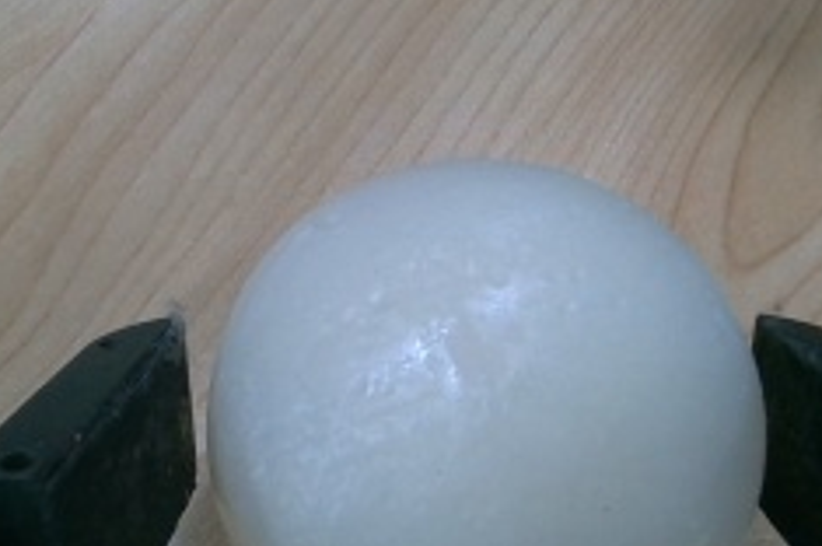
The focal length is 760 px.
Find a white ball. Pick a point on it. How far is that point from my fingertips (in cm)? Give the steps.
Where the fingertips would meet: pixel (453, 369), depth ≈ 11.4 cm
White ball: pixel (487, 407), depth ≈ 7.0 cm
Forward = object depth − fingertip depth = 7.0 − 11.4 = -4.4 cm
Right of the fingertips ≈ 0.0 cm
Down from the fingertips ≈ 0.1 cm
Straight-line distance = √(forward² + right² + down²) = √((-4.4)² + 0.0² + 0.1²) = 4.4 cm
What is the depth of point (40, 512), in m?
0.063
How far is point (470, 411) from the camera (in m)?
0.070
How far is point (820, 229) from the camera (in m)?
0.131
